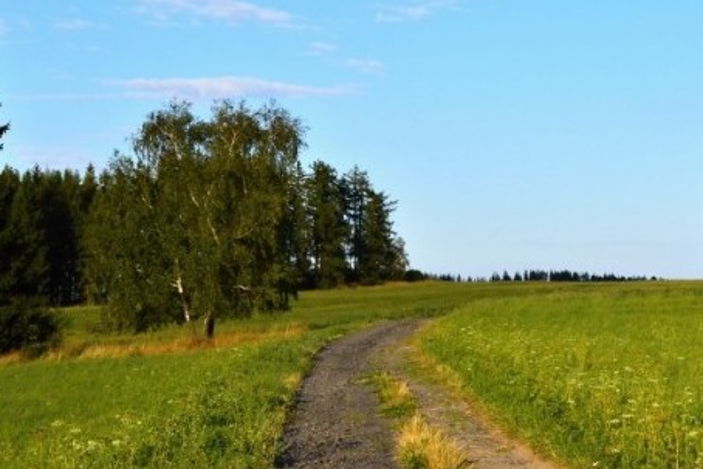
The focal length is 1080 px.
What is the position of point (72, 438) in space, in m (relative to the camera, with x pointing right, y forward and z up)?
(-4.57, 18.55, -3.34)

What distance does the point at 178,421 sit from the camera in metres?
18.5

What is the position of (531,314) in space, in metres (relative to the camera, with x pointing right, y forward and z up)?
(8.36, 49.73, -3.72)

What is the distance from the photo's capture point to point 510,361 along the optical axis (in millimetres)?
24345

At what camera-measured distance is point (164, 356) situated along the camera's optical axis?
4336 cm

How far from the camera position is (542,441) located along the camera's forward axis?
15.1m

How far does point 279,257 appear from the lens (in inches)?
2075

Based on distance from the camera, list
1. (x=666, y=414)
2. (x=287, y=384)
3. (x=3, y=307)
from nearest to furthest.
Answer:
(x=666, y=414)
(x=287, y=384)
(x=3, y=307)

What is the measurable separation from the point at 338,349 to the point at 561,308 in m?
20.8

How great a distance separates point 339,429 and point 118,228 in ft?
124

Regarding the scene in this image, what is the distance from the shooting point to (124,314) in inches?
2194

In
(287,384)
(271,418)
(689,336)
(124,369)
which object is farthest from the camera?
(124,369)

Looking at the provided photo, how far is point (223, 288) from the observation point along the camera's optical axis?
51164 millimetres

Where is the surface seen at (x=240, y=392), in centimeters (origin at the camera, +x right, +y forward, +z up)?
(-228, 2316, -328)

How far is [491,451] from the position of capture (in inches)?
601

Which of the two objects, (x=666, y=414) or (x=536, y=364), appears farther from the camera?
(x=536, y=364)

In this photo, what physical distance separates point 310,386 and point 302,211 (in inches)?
1224

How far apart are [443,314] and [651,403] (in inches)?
1988

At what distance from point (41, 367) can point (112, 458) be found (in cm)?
2878

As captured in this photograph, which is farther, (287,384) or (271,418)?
(287,384)

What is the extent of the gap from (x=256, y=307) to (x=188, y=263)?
3.76 meters

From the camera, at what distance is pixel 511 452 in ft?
49.3

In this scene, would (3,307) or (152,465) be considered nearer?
(152,465)
